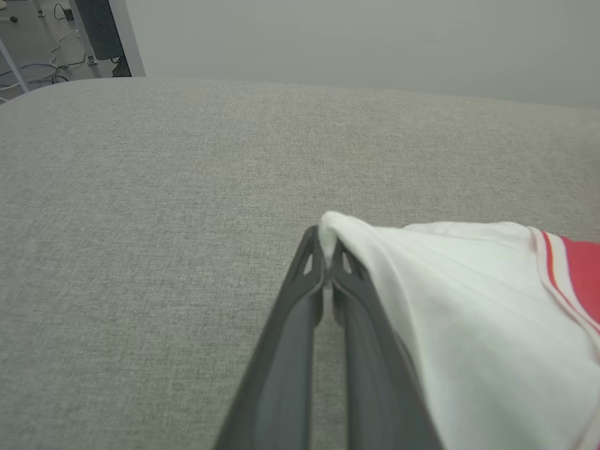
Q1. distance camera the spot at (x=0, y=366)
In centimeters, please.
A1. Approximately 13.2 cm.

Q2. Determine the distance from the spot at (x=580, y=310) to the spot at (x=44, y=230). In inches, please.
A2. Roughly 11.4 in.

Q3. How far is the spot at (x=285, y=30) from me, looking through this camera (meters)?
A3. The spot at (x=285, y=30) sits about 0.524 m away.

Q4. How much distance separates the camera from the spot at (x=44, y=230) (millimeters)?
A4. The depth is 180 mm.

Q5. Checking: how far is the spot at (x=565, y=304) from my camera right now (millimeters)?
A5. The depth is 135 mm.

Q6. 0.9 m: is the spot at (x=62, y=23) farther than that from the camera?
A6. yep

